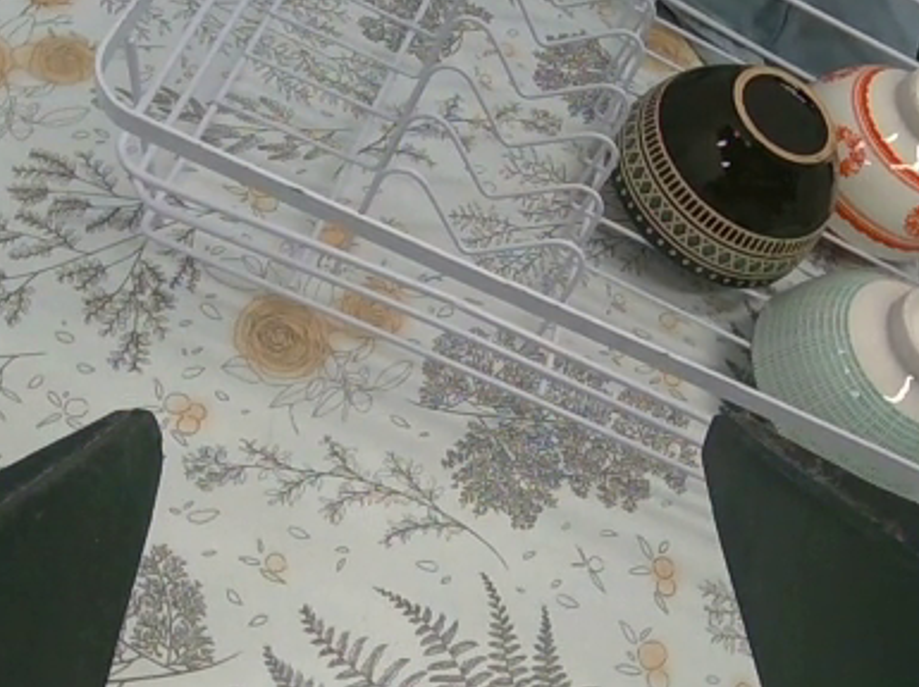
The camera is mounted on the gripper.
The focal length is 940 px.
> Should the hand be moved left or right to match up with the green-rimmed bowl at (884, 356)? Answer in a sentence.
The side of the gripper that the green-rimmed bowl at (884, 356) is on is the right.
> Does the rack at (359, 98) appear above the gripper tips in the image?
Yes.
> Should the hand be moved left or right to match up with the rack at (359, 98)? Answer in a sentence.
The side of the gripper that the rack at (359, 98) is on is the left.
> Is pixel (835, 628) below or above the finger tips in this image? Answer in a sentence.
Pixel (835, 628) appears below the finger tips in the image.
